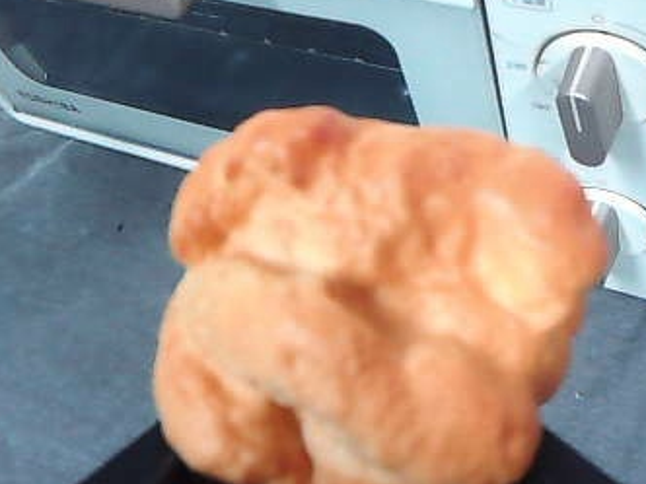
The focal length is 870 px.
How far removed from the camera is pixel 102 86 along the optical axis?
0.440 meters

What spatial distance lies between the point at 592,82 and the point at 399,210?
0.153 meters

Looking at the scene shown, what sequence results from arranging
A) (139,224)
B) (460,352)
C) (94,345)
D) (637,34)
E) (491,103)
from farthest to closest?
(139,224)
(94,345)
(491,103)
(637,34)
(460,352)

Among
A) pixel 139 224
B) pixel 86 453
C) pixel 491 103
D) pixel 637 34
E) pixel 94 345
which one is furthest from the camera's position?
pixel 139 224

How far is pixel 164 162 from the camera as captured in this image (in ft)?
1.525

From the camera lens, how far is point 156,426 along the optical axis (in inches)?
4.38

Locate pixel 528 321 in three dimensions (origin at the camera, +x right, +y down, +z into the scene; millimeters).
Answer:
(22, 8, 92)

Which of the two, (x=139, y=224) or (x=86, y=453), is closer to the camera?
(x=86, y=453)

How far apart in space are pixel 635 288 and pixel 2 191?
353 millimetres

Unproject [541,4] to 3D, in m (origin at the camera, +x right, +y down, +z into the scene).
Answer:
(0.058, -0.063, 0.229)

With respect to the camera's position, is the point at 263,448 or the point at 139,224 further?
the point at 139,224

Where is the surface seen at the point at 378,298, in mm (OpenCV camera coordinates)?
(6, 6, 93)

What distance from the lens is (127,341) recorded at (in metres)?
0.431

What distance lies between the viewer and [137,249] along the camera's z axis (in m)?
0.459

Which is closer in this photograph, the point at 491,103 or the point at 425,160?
the point at 425,160

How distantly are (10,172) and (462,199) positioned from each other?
464 mm

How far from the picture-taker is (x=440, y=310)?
93mm

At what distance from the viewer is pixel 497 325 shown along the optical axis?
0.092m

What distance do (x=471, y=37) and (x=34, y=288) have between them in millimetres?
297

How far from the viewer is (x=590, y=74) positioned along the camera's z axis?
0.747ft

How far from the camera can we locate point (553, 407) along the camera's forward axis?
357 mm

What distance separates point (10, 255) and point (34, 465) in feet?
0.409
